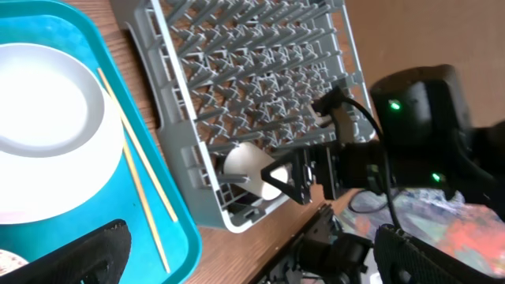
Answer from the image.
Prompt: How far do the fingertips need to slide left or right to match up with the teal tray @ (54, 23) in meters?
Response: 0.250 to the left

Prompt: how far ahead along the gripper direction is the teal tray @ (54, 23)
Answer in meters. Just the number.
Response: 0.282

Prompt: How much up-down offset separates the teal tray @ (54, 23) from the TCP's approach line in the tool frame in meters?
Response: 0.067 up

